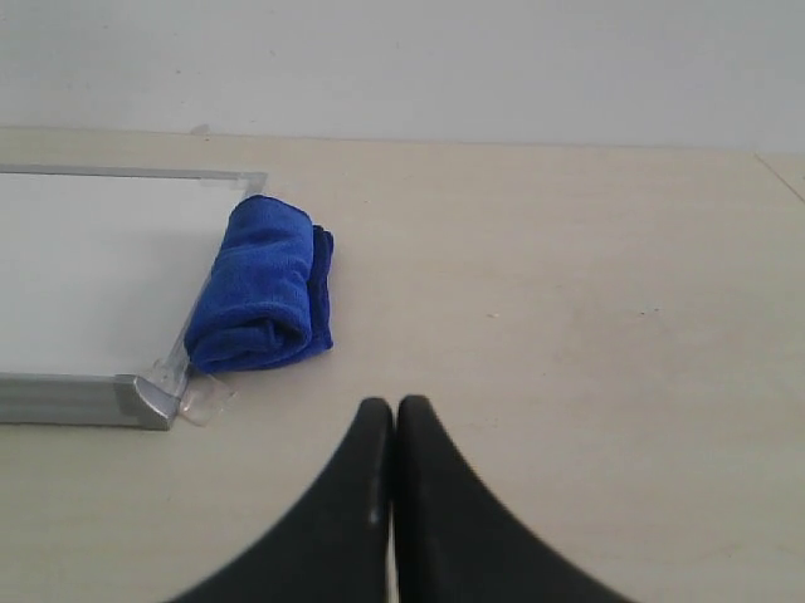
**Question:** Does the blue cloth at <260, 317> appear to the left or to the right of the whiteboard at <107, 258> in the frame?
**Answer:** right

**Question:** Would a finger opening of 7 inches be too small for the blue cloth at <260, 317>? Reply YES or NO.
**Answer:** NO.

